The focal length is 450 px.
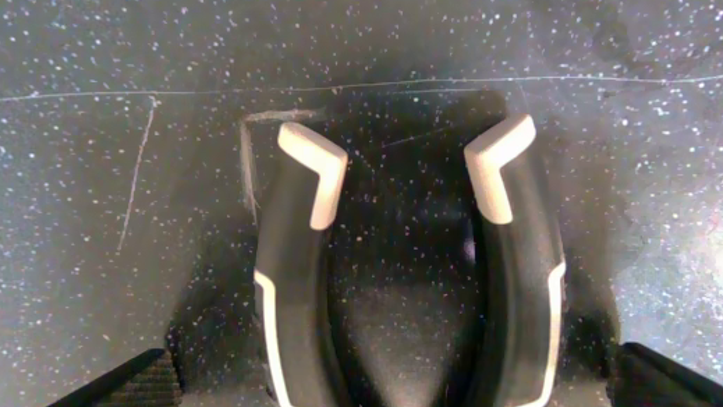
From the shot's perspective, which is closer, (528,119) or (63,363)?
(528,119)

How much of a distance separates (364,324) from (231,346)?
29 millimetres

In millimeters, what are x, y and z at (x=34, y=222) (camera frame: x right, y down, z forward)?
(-66, 4, 94)

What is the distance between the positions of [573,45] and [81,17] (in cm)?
9.4

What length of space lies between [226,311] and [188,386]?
0.066ft

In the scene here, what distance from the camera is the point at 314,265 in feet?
0.258

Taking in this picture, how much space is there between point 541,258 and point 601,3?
0.051 meters

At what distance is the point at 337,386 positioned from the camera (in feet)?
0.282

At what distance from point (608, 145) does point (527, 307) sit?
1.54 inches

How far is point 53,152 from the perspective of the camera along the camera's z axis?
9.1 centimetres

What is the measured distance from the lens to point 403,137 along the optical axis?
8.9cm

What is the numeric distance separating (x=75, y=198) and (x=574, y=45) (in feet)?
0.340

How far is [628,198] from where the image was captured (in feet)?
0.299

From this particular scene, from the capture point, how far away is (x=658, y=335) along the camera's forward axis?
3.73 inches

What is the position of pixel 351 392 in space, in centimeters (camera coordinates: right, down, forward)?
(-0.2, 4.1, 9.8)

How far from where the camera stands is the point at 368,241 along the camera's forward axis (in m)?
0.092

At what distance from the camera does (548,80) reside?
3.46 inches

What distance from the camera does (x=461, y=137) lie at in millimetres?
89

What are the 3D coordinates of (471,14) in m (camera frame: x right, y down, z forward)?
(0.021, -0.036, 0.086)
